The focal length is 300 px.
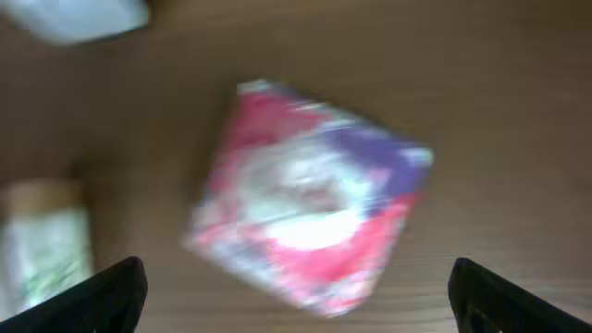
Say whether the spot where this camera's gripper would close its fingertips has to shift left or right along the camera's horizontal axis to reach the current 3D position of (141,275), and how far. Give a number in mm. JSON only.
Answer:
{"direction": "left", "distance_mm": 48}

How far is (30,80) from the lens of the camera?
0.295 metres

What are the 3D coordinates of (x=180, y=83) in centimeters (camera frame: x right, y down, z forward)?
(-10.5, -7.6, 27.8)

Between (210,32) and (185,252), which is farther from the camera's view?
(210,32)

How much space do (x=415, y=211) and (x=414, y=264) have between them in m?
0.041

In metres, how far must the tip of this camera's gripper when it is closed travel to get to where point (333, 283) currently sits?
0.137

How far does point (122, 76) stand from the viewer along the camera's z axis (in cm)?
28.5

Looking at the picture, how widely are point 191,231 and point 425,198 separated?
0.198 metres

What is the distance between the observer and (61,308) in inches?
2.50

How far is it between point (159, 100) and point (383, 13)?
219 mm

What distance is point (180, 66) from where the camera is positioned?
0.920 feet

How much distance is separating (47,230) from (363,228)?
237 millimetres

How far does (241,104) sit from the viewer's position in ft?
0.883

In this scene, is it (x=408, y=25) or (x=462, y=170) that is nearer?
(x=462, y=170)

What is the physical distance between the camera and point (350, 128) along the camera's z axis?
0.767 feet

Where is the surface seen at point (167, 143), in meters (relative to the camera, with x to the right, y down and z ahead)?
(-0.114, -0.019, 0.271)

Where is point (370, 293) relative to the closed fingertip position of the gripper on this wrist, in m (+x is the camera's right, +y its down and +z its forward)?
(0.061, 0.067, 0.142)

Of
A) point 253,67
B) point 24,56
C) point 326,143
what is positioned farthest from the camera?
point 24,56

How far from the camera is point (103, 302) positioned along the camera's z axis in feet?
0.246

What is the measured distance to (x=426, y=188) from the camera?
0.799ft

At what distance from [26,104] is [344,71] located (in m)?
0.309

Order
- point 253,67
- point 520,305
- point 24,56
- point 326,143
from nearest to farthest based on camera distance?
point 520,305
point 326,143
point 253,67
point 24,56

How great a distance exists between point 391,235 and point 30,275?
0.886 feet

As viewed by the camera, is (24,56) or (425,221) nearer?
(425,221)

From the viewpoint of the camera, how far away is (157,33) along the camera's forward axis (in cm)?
28.8

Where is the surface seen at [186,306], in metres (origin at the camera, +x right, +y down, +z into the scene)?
(-0.090, 0.118, 0.250)

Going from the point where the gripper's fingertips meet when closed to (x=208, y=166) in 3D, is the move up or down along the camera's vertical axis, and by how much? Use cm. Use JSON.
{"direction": "up", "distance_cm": 3.4}
